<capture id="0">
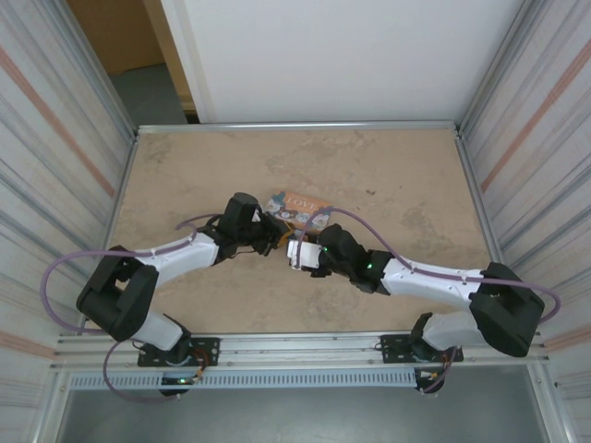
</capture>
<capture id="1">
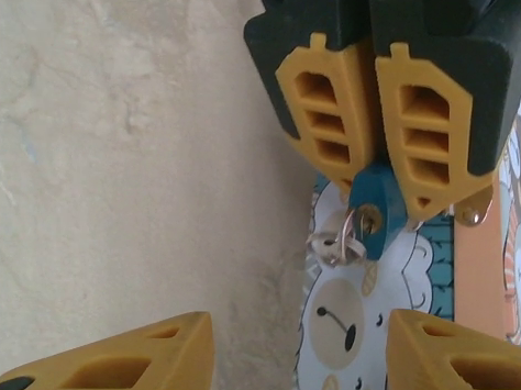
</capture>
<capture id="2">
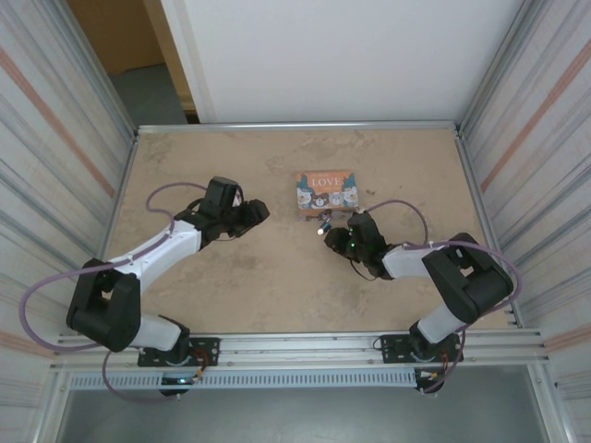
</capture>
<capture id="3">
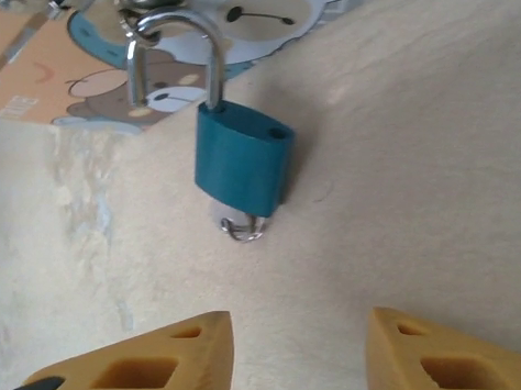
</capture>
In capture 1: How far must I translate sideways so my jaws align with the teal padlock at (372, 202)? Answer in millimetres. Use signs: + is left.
-19
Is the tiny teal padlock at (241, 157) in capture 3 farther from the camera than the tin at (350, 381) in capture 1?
No.
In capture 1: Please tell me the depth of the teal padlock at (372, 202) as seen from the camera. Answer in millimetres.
115
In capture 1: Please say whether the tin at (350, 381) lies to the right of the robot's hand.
Yes.
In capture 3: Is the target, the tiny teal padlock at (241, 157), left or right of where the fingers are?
left
